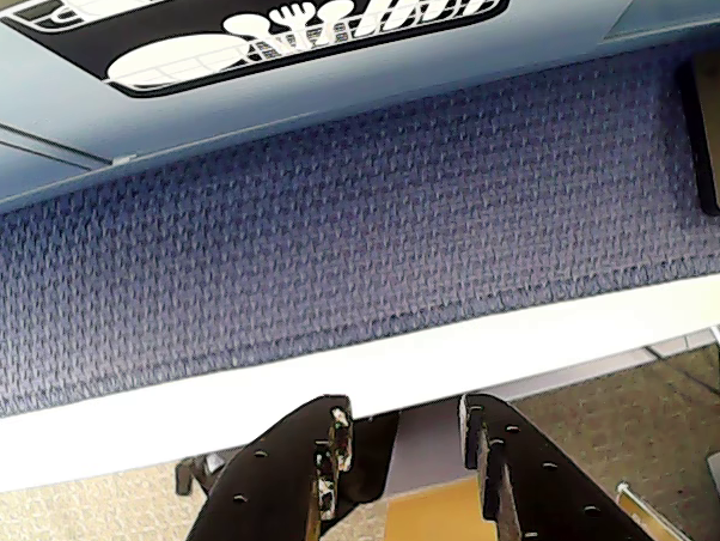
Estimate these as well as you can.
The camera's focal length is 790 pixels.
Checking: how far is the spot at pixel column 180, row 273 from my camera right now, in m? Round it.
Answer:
0.26 m
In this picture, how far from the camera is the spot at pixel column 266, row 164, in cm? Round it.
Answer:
25 cm
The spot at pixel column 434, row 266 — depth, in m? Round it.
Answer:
0.25 m
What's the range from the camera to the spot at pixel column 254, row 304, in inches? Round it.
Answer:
10 in
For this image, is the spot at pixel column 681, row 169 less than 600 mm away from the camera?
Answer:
yes
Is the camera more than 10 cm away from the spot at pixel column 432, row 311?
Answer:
yes
